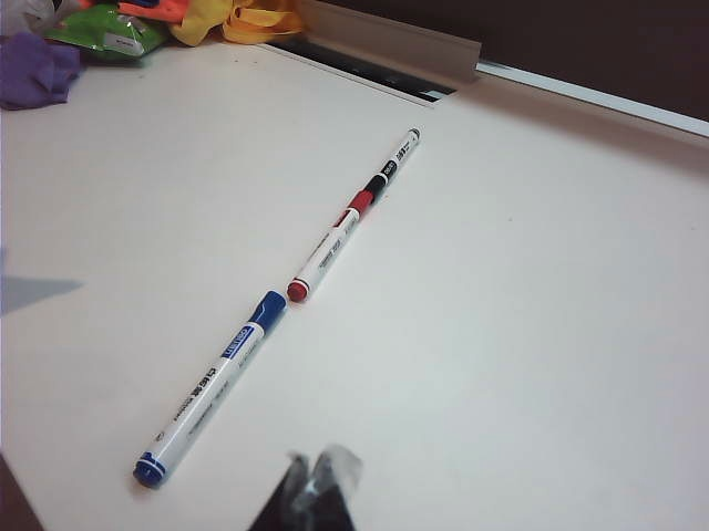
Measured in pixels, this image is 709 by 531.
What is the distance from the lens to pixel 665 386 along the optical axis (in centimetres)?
31.8

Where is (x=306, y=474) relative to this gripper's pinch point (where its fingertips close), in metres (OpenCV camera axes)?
(-0.020, 0.076, 0.175)

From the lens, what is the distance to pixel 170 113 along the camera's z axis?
24.70 inches

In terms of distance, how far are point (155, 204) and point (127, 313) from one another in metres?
0.145

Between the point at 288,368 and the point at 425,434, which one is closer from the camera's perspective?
the point at 425,434

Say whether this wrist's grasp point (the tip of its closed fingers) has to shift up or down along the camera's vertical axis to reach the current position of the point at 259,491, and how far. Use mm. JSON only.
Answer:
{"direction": "down", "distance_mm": 82}

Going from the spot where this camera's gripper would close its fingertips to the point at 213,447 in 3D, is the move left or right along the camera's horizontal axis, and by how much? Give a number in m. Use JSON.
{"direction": "left", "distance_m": 0.074}

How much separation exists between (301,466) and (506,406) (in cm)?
12.7

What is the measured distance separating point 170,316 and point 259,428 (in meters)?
0.118

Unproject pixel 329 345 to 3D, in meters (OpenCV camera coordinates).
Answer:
(-0.021, 0.056, 0.341)

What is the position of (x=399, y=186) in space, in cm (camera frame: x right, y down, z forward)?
(3.8, -7.7, 50.1)

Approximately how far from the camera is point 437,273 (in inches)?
15.74

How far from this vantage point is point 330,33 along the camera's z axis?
0.848 metres

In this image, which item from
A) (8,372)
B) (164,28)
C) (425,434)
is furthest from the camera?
(164,28)

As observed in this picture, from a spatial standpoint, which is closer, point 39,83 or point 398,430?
point 398,430

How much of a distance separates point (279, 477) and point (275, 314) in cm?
11.5

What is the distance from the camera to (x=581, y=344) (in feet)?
1.130

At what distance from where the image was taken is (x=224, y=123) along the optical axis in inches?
23.97

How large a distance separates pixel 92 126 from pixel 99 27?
0.232 m

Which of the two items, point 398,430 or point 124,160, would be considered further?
point 124,160

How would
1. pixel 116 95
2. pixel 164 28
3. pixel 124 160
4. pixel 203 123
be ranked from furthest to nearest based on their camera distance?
1. pixel 164 28
2. pixel 116 95
3. pixel 203 123
4. pixel 124 160

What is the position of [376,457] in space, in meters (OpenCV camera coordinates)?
(0.008, 0.107, 0.279)

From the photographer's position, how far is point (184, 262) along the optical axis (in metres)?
0.406

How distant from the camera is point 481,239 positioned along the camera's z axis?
435 millimetres

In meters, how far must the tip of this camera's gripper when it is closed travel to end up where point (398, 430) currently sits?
0.207

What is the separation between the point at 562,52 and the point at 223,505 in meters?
0.634

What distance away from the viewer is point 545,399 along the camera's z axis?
1.016 feet
